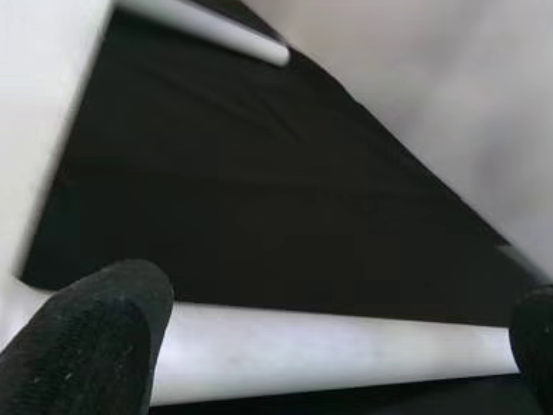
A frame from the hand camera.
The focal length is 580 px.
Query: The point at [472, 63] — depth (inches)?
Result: 28.8
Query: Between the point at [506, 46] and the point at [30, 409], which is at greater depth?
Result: point at [506, 46]
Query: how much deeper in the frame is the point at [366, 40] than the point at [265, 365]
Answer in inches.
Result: 22.8
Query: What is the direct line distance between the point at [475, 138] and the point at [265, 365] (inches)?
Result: 22.7
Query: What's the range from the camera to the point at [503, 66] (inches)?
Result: 28.1
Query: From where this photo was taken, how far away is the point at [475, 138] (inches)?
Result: 28.6
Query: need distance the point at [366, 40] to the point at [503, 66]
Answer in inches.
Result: 7.6
